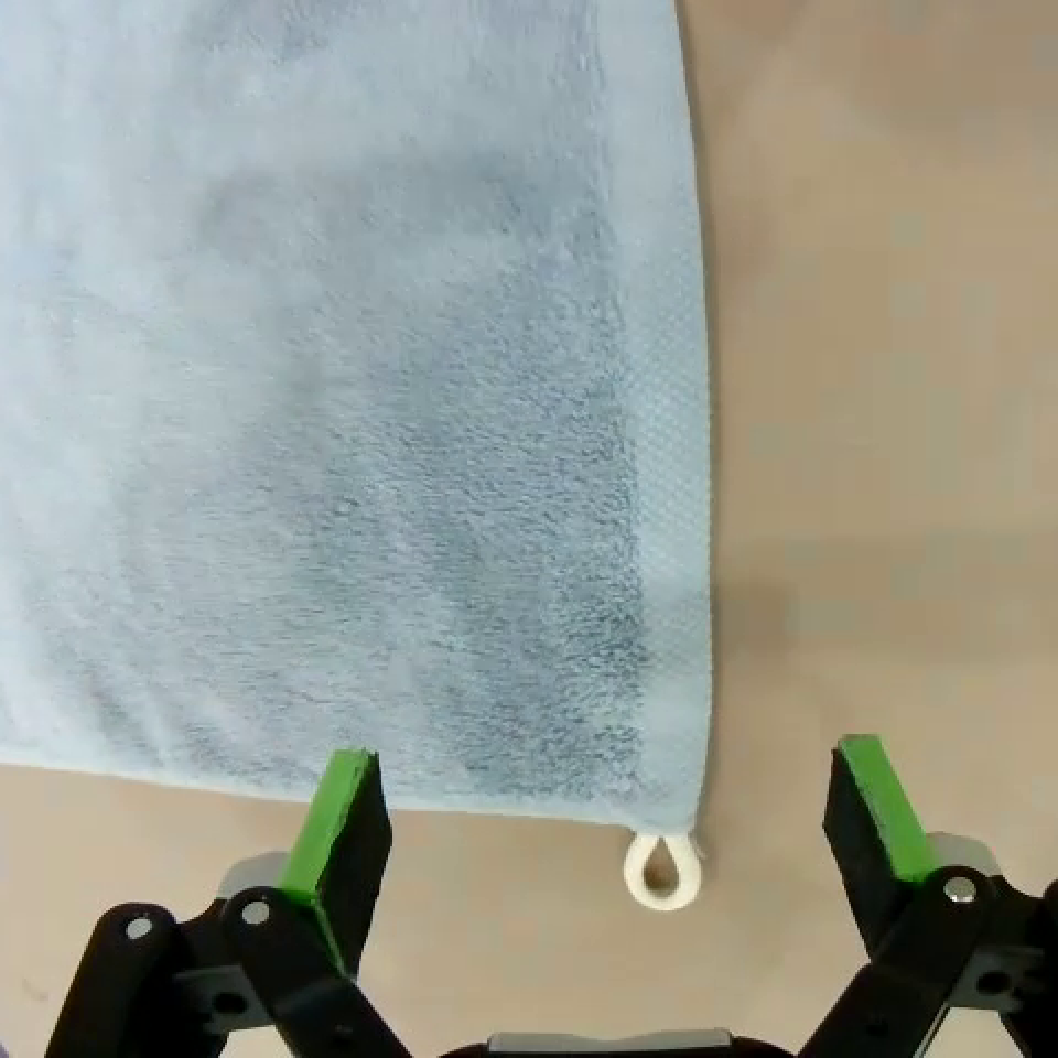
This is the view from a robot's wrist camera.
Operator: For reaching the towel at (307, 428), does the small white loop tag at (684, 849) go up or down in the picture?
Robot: up
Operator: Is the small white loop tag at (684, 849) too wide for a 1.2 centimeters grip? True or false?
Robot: true
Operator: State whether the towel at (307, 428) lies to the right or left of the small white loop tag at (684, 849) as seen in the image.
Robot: left
